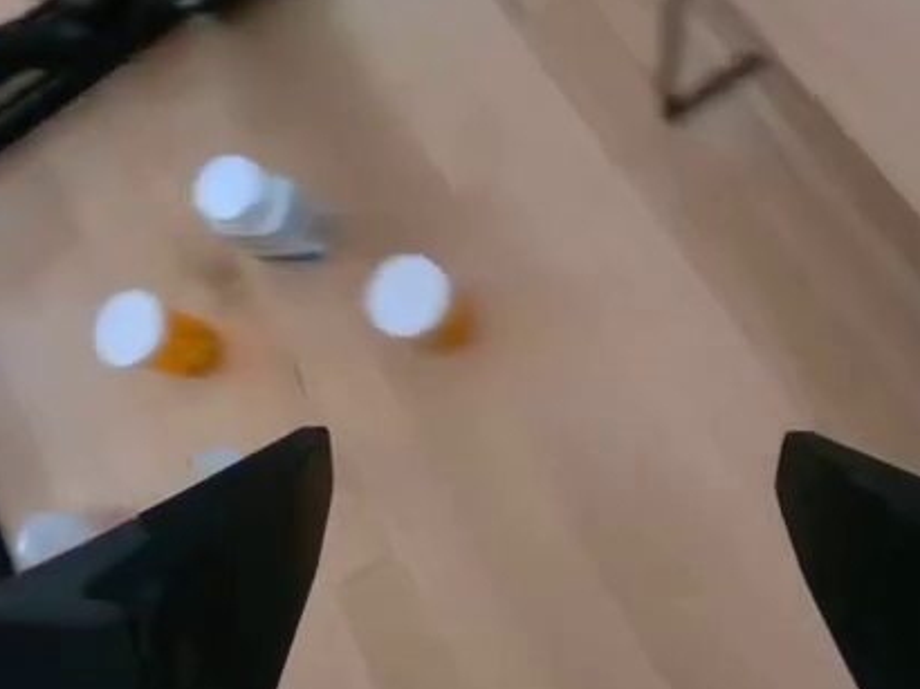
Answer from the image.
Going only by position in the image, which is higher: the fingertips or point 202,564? the fingertips
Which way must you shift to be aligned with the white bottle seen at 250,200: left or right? left
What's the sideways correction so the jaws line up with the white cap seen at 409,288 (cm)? left: 5.7 cm
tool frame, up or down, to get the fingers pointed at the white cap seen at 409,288 down
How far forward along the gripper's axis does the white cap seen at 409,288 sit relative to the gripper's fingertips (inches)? ~11.1 in
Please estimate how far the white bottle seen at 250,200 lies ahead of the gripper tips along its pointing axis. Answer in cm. ~31.0 cm
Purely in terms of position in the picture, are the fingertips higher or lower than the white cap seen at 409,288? lower
